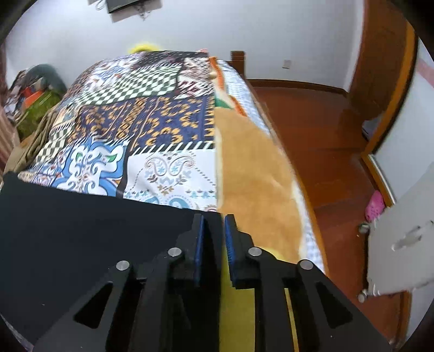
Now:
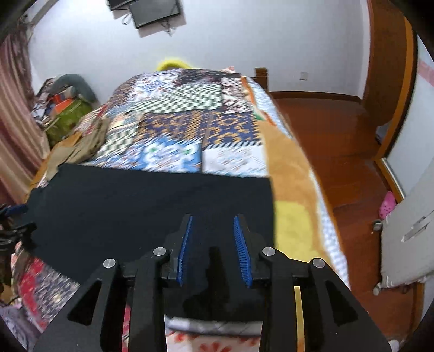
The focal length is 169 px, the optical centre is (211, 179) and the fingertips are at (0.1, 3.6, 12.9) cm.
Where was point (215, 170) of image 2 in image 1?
[138, 190]
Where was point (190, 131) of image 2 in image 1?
[124, 126]
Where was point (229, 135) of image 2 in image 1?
[169, 131]
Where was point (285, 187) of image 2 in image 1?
[248, 219]
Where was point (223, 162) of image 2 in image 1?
[150, 176]
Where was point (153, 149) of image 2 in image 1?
[78, 155]
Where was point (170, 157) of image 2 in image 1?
[89, 167]
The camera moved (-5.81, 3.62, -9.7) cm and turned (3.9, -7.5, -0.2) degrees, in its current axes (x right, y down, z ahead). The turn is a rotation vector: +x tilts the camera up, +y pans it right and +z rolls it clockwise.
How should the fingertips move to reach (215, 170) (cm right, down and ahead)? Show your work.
Match in image 1: (138, 190)
Lens distortion: too large to triangulate
Depth by eye ≈ 25.8 cm
Right of the camera = (x − centre x) × depth / focal length = (215 − 211) × 25.8 / 169 = 0.6 cm
Down from the camera = (y − centre y) × depth / focal length = (170 − 179) × 25.8 / 169 = -1.4 cm
Offset = (right, down, depth) − fingertips = (0.6, -1.4, 25.8) − (0.1, 3.6, 12.9) = (0.5, -5.0, 12.9) cm
Between the fingers? no
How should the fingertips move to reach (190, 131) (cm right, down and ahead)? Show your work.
Match in image 1: (124, 126)
Lens distortion: too large to triangulate
Depth by eye ≈ 34.1 cm
Right of the camera ≈ -4.4 cm
Down from the camera ≈ -10.2 cm
Offset = (right, down, depth) − fingertips = (-4.4, -10.2, 34.1) − (0.1, 3.6, 12.9) = (-4.5, -13.8, 21.2) cm
Between the fingers? no
